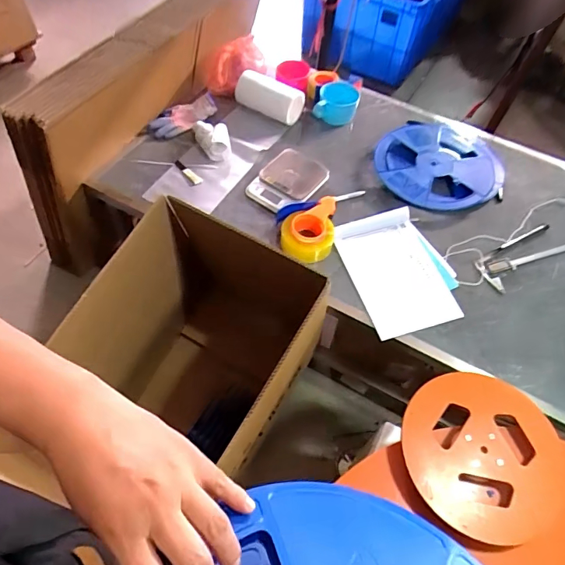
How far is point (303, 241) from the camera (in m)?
1.052
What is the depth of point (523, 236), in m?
1.119
